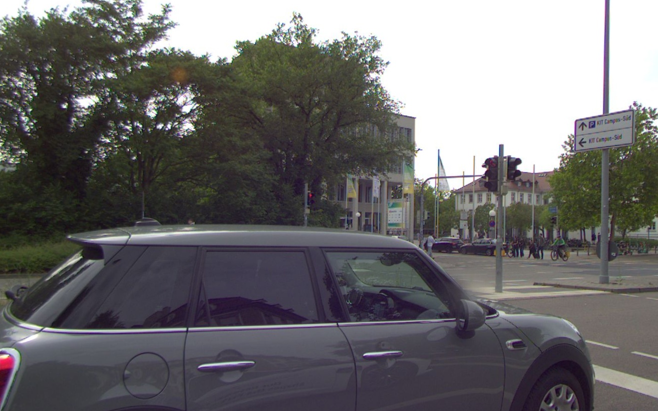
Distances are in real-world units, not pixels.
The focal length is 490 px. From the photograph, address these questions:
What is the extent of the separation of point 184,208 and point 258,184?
14.4 ft

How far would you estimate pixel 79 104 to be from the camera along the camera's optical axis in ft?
77.8

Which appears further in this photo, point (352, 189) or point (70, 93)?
point (352, 189)

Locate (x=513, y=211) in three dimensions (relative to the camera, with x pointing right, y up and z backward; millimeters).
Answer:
(24759, -793, -65748)

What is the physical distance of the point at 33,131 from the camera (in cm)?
2253

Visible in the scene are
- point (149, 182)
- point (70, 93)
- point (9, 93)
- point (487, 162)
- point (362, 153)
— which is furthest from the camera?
point (362, 153)

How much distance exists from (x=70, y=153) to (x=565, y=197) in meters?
36.3

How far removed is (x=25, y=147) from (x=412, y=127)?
63.0m

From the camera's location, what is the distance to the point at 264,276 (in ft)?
10.8

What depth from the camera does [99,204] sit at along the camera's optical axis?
24.1 m

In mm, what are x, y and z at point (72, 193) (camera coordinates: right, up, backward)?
(-12899, 568, -24996)

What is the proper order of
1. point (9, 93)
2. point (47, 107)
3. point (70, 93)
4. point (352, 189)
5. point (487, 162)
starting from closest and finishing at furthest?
point (487, 162)
point (47, 107)
point (9, 93)
point (70, 93)
point (352, 189)

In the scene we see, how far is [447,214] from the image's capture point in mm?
74817

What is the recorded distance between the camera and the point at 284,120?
30583 mm

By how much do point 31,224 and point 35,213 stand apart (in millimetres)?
635

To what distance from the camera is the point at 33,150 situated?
2382 cm

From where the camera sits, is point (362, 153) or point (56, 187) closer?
point (56, 187)

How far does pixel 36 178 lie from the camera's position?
22.3m

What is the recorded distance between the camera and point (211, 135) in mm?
31145

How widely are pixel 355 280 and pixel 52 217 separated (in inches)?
858

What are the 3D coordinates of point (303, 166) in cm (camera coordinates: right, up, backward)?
(-175, 259, -3456)

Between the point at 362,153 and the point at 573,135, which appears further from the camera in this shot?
the point at 362,153

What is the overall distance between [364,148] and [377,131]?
14.1 ft
